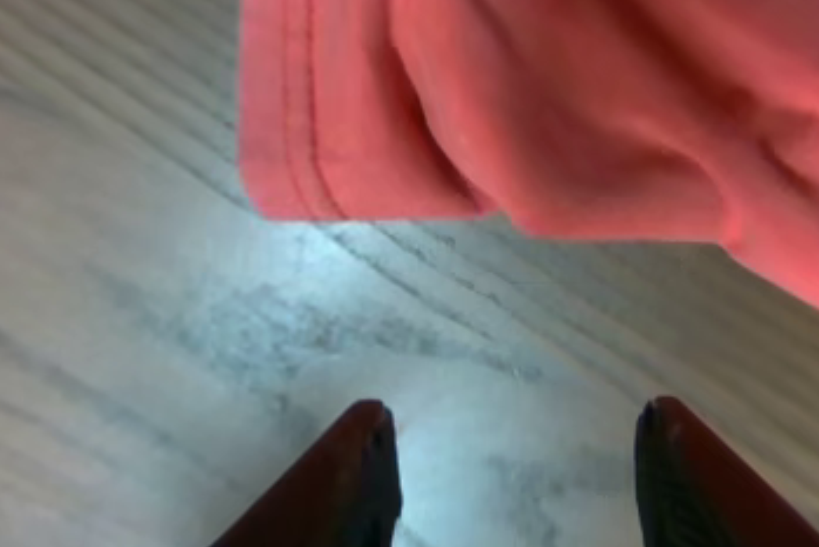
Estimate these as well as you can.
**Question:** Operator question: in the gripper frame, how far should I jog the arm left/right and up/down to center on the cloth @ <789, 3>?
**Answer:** 6.7 cm to the right / 2.7 cm up

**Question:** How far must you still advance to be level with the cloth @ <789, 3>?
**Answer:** 11.4 cm

